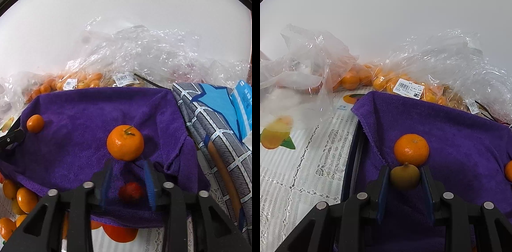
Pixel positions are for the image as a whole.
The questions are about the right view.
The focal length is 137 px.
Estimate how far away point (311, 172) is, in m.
0.119
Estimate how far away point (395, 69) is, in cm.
28.0
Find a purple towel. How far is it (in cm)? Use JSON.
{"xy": [462, 136], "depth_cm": 23.3}
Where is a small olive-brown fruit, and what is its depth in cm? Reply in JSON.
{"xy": [405, 176], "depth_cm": 10.8}
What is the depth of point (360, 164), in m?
0.134
